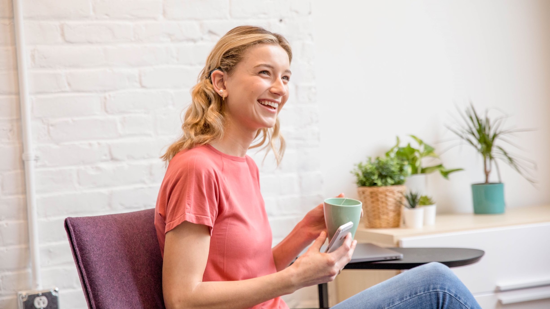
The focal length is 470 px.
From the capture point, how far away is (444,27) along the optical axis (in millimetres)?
2258

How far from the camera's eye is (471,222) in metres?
1.86

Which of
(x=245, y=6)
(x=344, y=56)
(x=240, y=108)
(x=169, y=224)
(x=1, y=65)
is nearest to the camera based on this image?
(x=169, y=224)

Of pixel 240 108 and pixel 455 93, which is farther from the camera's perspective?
pixel 455 93

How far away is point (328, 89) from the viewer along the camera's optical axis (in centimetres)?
207

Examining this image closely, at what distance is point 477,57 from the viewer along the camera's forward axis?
231cm

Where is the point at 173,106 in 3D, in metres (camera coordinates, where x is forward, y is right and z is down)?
(1.67, -0.36, -0.17)

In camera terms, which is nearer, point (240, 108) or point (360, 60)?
point (240, 108)

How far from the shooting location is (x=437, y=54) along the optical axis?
88.6 inches

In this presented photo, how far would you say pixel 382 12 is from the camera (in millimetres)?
2158

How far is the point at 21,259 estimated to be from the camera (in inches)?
59.5

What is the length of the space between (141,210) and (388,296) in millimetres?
634

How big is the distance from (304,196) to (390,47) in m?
0.86

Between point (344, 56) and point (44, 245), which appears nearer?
point (44, 245)

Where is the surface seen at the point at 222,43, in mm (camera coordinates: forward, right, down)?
(1156, -129, -274)

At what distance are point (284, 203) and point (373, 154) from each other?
554mm

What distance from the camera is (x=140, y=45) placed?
1.64 meters

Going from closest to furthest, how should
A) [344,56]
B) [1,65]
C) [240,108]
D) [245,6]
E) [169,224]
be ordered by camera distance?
[169,224] → [240,108] → [1,65] → [245,6] → [344,56]

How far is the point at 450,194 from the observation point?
2.24 metres

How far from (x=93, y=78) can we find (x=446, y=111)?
159cm

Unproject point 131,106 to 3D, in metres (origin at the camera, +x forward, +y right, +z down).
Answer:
(1.62, -0.50, -0.17)

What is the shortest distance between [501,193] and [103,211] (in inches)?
65.5

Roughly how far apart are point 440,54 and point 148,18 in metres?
1.38
